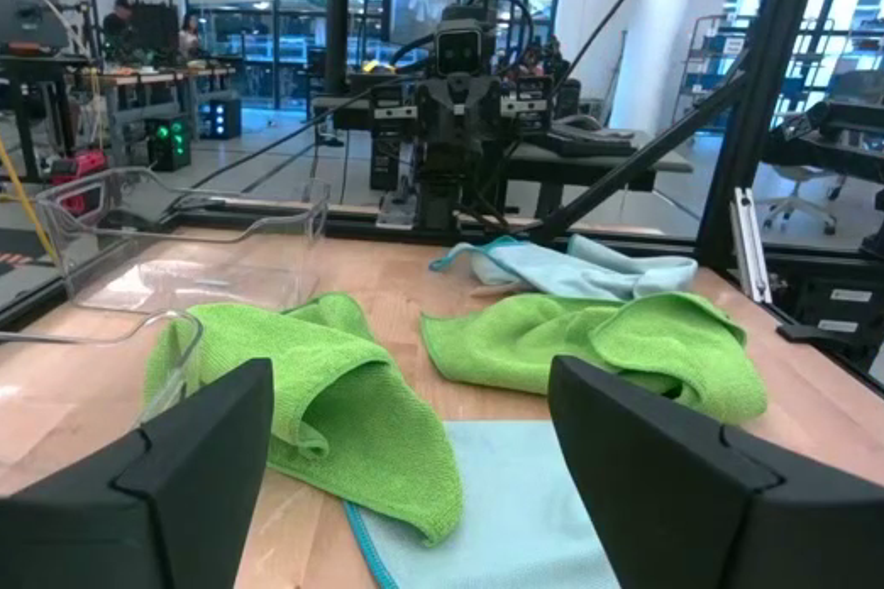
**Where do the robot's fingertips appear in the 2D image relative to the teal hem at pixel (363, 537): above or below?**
above

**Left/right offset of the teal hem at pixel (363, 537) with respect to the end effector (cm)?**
1.2 cm left

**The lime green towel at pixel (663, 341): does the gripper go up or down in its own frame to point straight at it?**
down

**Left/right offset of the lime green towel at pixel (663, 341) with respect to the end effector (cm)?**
21.3 cm right

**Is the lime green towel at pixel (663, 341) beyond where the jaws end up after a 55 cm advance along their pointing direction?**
no

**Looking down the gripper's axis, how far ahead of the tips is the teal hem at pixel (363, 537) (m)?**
0.128 m

